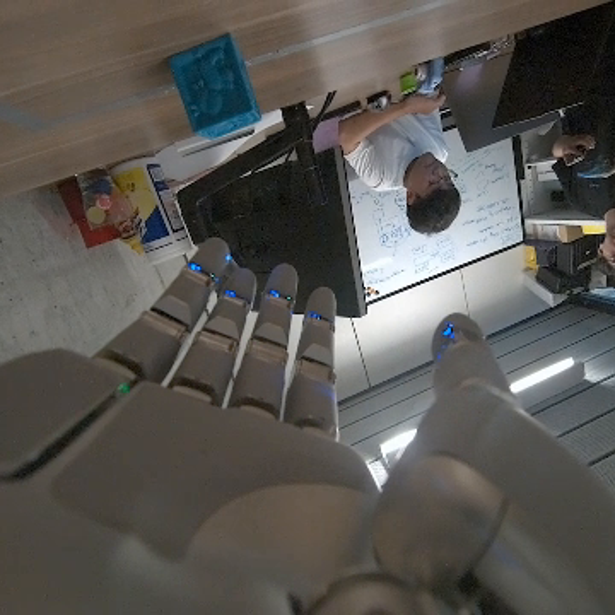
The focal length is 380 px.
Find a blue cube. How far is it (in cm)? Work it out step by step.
Pixel: (216, 84)
Endpoints: (183, 101), (248, 77)
Size in the image = sqrt((248 - 183)**2 + (101 - 77)**2) = 69 px
Actual size ~ 5.7 cm
Depth = focal length * actual size / size in the image = 380 * 5.7 / 69 = 31.4 cm
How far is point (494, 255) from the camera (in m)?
2.535
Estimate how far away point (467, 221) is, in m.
2.401
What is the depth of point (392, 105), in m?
1.287
